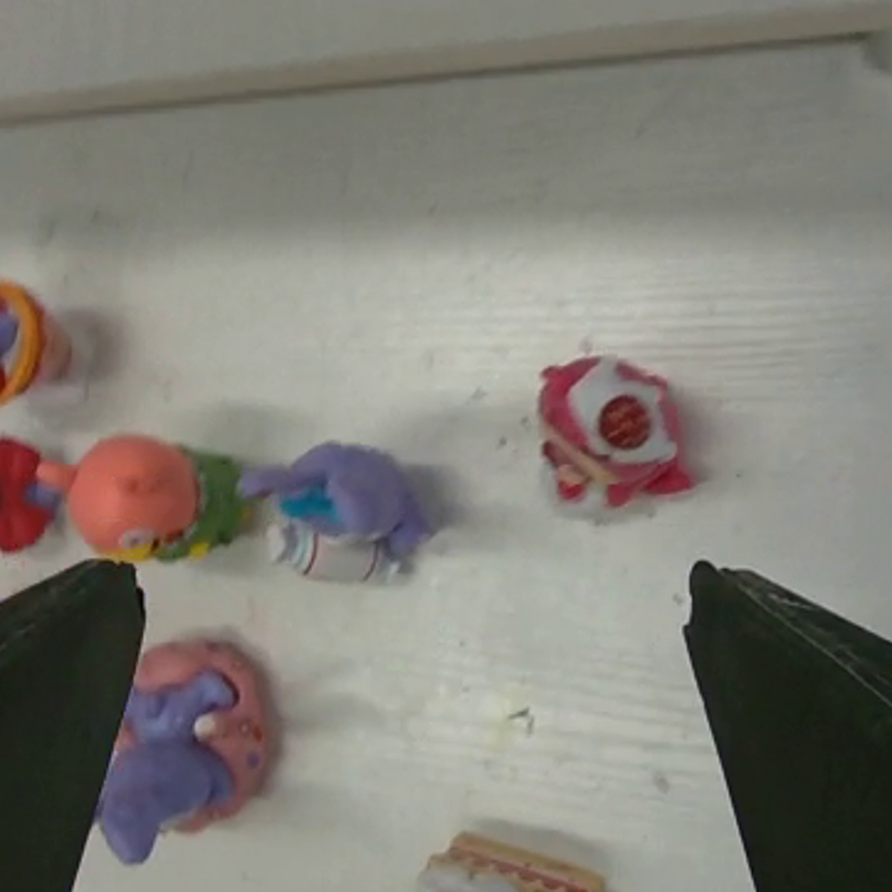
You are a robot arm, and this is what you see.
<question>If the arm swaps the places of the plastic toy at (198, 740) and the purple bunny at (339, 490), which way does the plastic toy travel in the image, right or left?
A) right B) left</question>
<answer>A)</answer>
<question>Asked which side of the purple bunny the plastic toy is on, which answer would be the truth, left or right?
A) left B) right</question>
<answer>A)</answer>
